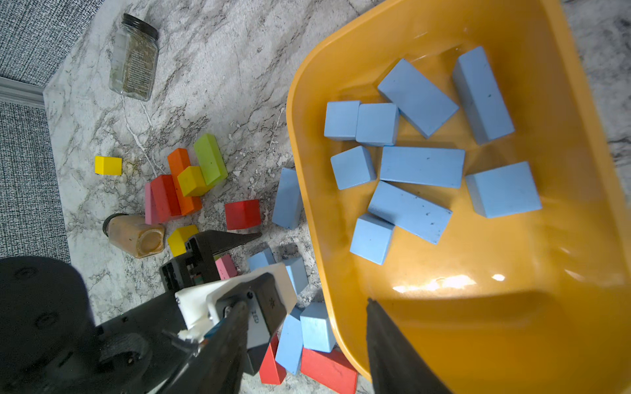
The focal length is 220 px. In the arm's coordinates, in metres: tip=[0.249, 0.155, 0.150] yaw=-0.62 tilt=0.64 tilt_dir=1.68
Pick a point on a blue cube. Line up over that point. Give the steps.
Blue cube: at (373, 230)
Going straight down, the gripper lands at: (364, 254)
Gap right in the image ~ 0.008 m
Gap up in the image ~ 0.020 m
Image right, in the arm's axes = (cos(yaw), sin(yaw)) = (cos(-0.62), sin(-0.62)) = (0.814, -0.581)
Image up, in the arm's axes = (-sin(yaw), cos(yaw)) = (0.581, 0.814)
Move = gap right * image right + gap up * image up = 0.008 * (0.814, -0.581) + 0.020 * (0.581, 0.814) = (0.018, 0.012) m
New position = tip + move = (0.249, 0.155) + (0.018, 0.012) = (0.267, 0.167) m
Length of the move = sqrt(0.018**2 + 0.012**2) = 0.022 m
Lined up before moving (within 0.02 m)? 0.022 >= 0.02, so no
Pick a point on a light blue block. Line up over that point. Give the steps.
Light blue block: at (474, 79)
Going straight down, the gripper lands at: (364, 254)
Gap right in the image ~ 0.077 m
Gap up in the image ~ 0.125 m
Image right, in the arm's axes = (cos(yaw), sin(yaw)) = (cos(-0.62), sin(-0.62)) = (0.814, -0.581)
Image up, in the arm's axes = (-sin(yaw), cos(yaw)) = (0.581, 0.814)
Move = gap right * image right + gap up * image up = 0.077 * (0.814, -0.581) + 0.125 * (0.581, 0.814) = (0.135, 0.057) m
New position = tip + move = (0.249, 0.155) + (0.135, 0.057) = (0.384, 0.212) m
Length of the move = sqrt(0.135**2 + 0.057**2) = 0.147 m
Lined up before moving (within 0.02 m)? 0.147 >= 0.02, so no
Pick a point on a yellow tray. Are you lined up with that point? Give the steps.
Yellow tray: at (509, 302)
Going straight down, the gripper lands at: (364, 254)
Gap right in the image ~ 0.106 m
Gap up in the image ~ -0.030 m
Image right, in the arm's axes = (cos(yaw), sin(yaw)) = (cos(-0.62), sin(-0.62)) = (0.814, -0.581)
Image up, in the arm's axes = (-sin(yaw), cos(yaw)) = (0.581, 0.814)
Move = gap right * image right + gap up * image up = 0.106 * (0.814, -0.581) + (-0.030) * (0.581, 0.814) = (0.069, -0.086) m
New position = tip + move = (0.249, 0.155) + (0.069, -0.086) = (0.318, 0.069) m
Length of the move = sqrt(0.069**2 + (-0.086)**2) = 0.110 m
Lined up (within 0.02 m)? 0.110 >= 0.02, so no
